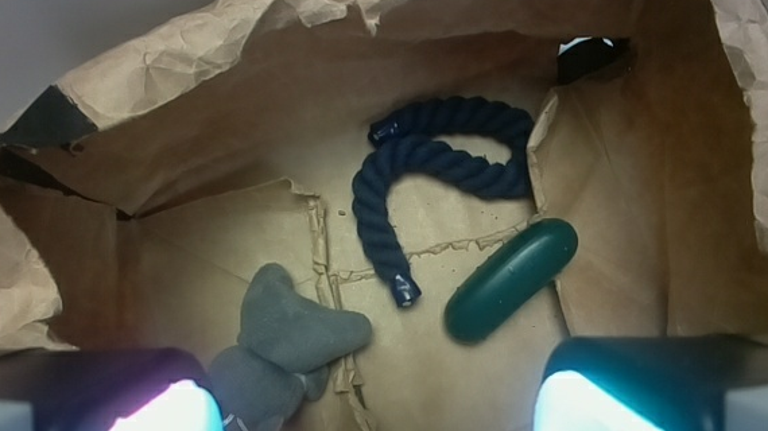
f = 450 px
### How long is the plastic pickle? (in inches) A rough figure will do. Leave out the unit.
3

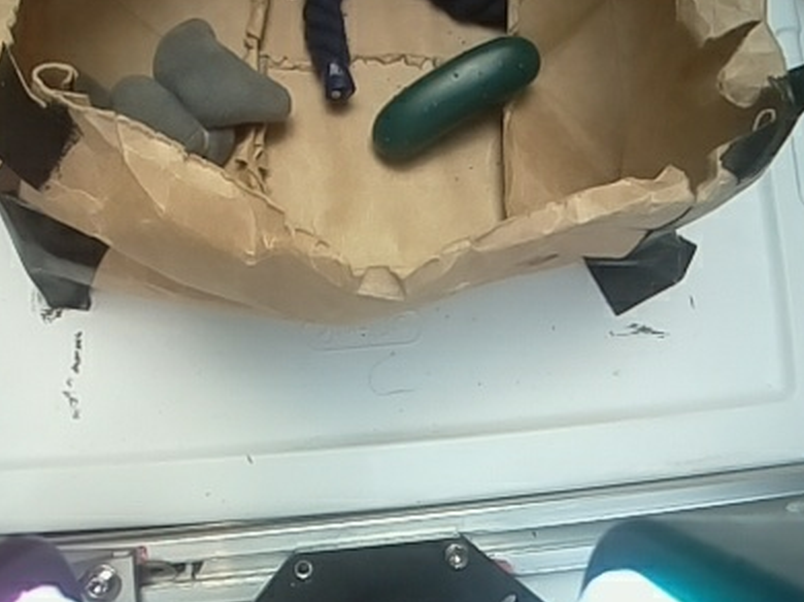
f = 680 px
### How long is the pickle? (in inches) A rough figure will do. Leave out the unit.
3

